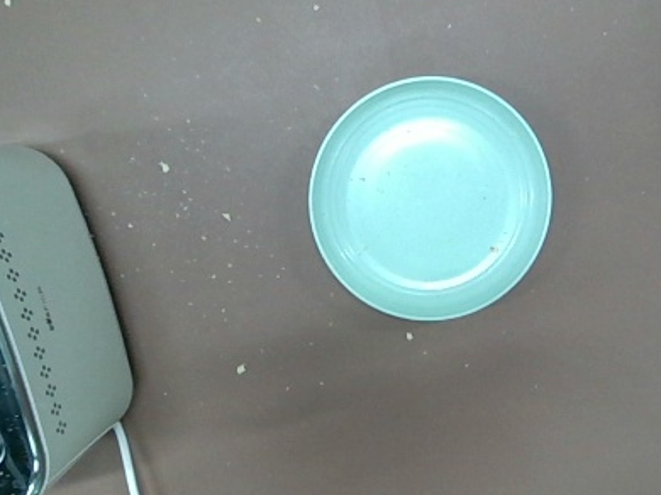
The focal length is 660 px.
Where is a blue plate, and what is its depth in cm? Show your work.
Position in the image: (431, 192)
Edge pixels: (430, 78), (430, 319)
Size in the image = 319 - 78 = 241 px
True size: about 19.8 cm
Distance from the camera = focal length * true size / size in the image = 660 * 19.8 / 241 = 54.2 cm
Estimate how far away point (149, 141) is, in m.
0.546
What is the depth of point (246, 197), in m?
0.556
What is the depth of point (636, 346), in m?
0.586
